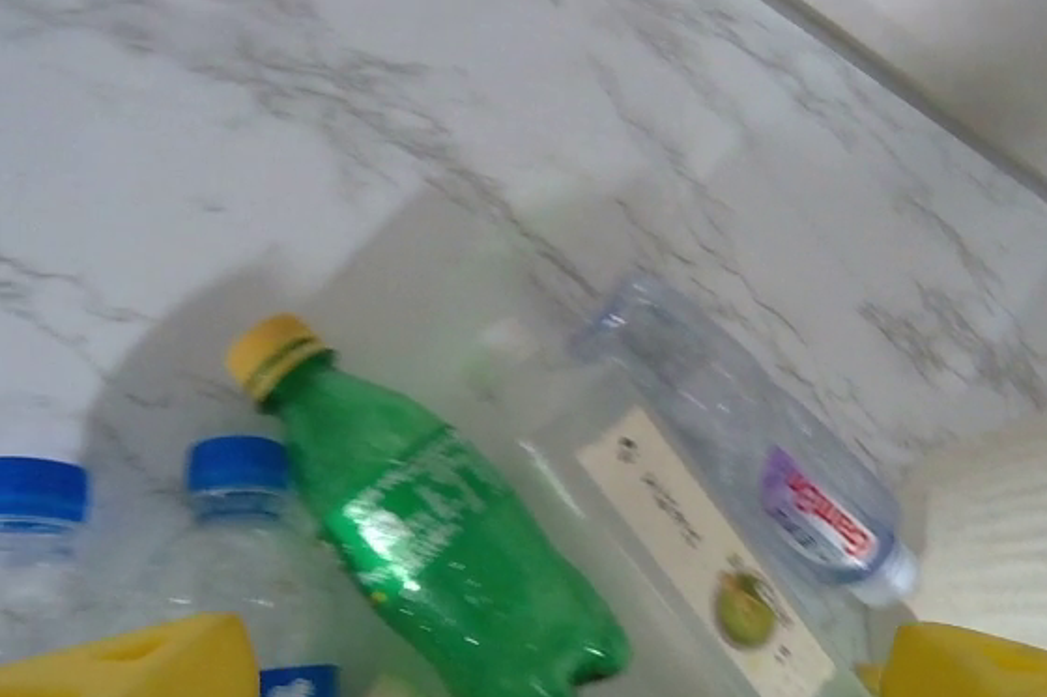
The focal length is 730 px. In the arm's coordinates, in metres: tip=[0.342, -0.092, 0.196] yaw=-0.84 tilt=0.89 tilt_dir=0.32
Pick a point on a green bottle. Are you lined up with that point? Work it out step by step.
Green bottle: at (449, 557)
Going straight down, the gripper lands at: (347, 642)
Error right in the image: about 0.021 m
Error up in the image: about 0.024 m
Image right, in the arm's axes = (cos(yaw), sin(yaw)) = (cos(-0.84), sin(-0.84)) = (0.667, -0.745)
Image up, in the arm's axes = (-sin(yaw), cos(yaw)) = (0.745, 0.667)
Move = error right * image right + error up * image up = 0.021 * (0.667, -0.745) + 0.024 * (0.745, 0.667) = (0.032, 0.000) m
Goal = tip + move = (0.342, -0.092) + (0.032, 0.000) = (0.374, -0.092) m
Distance to move = sqrt(0.032^2 + 0.000^2) = 0.032 m
Lined up (within 0.02 m)? 0.032 >= 0.02, so no
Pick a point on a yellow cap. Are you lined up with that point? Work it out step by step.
Yellow cap: at (279, 342)
Going straight down, the gripper lands at: (347, 642)
Error right in the image: about -0.033 m
Error up in the image: about 0.092 m
Image right, in the arm's axes = (cos(yaw), sin(yaw)) = (cos(-0.84), sin(-0.84)) = (0.667, -0.745)
Image up, in the arm's axes = (-sin(yaw), cos(yaw)) = (0.745, 0.667)
Move = error right * image right + error up * image up = -0.033 * (0.667, -0.745) + 0.092 * (0.745, 0.667) = (0.047, 0.086) m
Goal = tip + move = (0.342, -0.092) + (0.047, 0.086) = (0.389, -0.006) m
Distance to move = sqrt(0.047^2 + 0.086^2) = 0.098 m
Lined up (within 0.02 m)? 0.098 >= 0.02, so no
